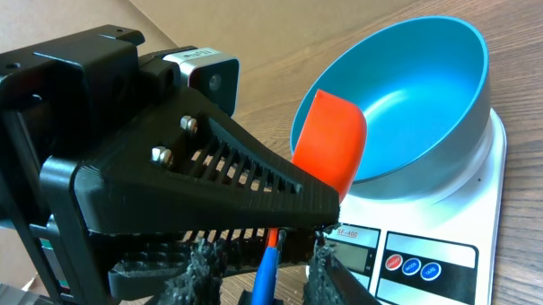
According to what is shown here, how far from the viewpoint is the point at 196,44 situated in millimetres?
806

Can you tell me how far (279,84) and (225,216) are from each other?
56.5 cm

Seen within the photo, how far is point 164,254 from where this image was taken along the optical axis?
10.1cm

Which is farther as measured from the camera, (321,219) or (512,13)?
(512,13)

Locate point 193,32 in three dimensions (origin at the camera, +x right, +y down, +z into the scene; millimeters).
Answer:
(-207, -318, 769)

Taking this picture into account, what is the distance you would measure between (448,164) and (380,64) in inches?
5.48

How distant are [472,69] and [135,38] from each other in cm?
23.7

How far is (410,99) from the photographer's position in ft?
0.95

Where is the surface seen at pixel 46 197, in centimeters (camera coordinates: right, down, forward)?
(-6.0, 1.2, 7.6)

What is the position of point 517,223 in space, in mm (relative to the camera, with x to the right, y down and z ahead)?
(178, 52, 210)

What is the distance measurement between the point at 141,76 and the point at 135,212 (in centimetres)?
5.1

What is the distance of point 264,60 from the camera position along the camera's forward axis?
29.02 inches

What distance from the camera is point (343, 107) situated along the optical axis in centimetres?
12.6

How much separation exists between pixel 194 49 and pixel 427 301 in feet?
0.75

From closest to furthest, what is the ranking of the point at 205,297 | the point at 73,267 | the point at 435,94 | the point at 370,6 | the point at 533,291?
the point at 205,297
the point at 73,267
the point at 533,291
the point at 435,94
the point at 370,6

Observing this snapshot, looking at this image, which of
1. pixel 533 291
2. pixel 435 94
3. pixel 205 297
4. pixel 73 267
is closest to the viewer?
pixel 205 297

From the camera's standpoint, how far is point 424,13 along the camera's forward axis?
1.379ft

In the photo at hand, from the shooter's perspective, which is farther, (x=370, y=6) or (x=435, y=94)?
(x=370, y=6)

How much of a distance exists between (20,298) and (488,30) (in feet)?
3.50

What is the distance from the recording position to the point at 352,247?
268 millimetres

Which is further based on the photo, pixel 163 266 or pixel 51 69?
pixel 163 266

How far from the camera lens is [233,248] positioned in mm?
104

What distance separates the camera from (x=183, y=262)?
10.0 centimetres
